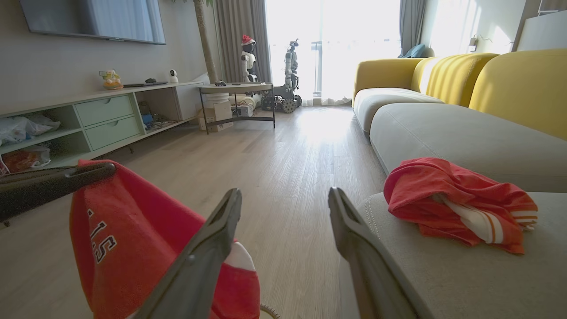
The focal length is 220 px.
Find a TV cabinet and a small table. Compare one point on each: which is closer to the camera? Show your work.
TV cabinet: at (97, 119), depth ≈ 146.6 cm
Small table: at (237, 88), depth ≈ 216.0 cm
Comparison: 146.6 < 216.0
Answer: TV cabinet
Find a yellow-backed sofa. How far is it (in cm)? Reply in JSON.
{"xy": [522, 84], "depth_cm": 103.5}
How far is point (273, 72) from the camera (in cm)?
407.2
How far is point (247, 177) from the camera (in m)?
1.40
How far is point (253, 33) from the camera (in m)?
3.75
